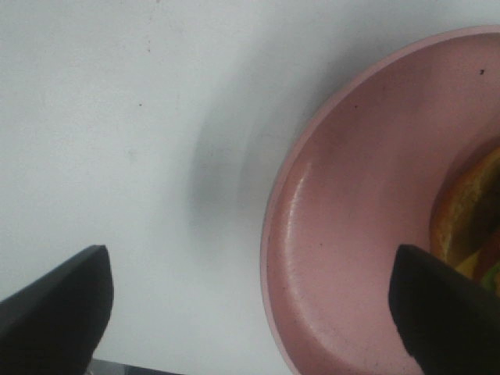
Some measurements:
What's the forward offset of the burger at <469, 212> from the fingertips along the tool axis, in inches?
Around 2.5 inches to go.
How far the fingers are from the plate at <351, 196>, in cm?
approx 9.8 centimeters
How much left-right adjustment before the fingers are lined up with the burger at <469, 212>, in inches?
From here, 4.1 inches to the right.
